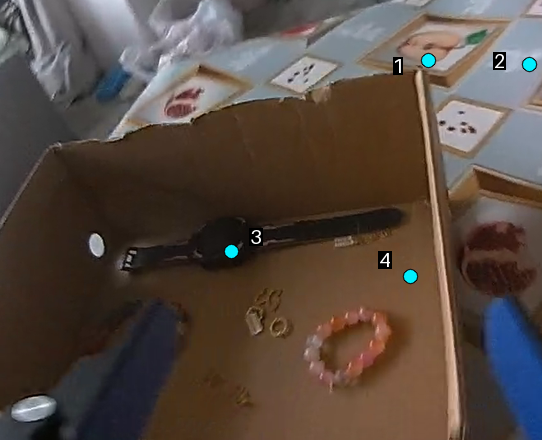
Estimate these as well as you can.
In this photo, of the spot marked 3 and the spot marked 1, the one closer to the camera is the spot marked 3.
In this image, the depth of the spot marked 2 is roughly 40.1 centimeters.
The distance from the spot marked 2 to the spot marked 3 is 30.9 centimeters.
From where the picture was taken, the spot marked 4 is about 31.8 centimeters away.
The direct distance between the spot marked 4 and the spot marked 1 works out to 26.5 centimeters.
